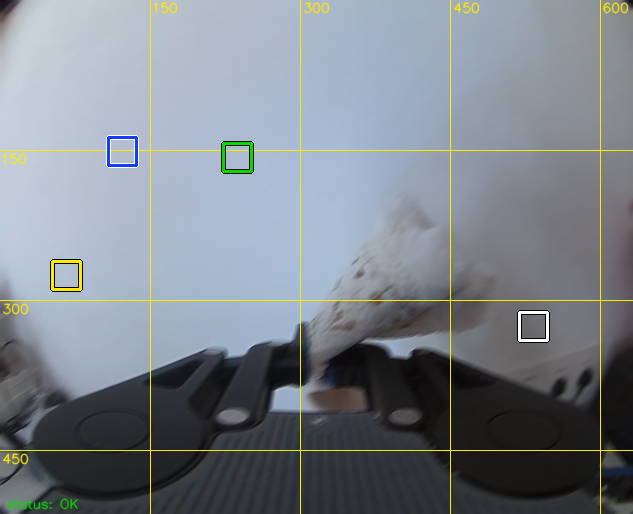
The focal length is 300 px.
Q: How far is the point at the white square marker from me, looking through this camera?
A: 0.366 m
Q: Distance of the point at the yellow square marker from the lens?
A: 0.399 m
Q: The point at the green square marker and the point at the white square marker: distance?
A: 0.500 m
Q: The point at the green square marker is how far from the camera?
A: 0.348 m
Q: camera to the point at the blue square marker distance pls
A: 0.354 m
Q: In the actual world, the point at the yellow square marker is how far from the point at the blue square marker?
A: 0.261 m
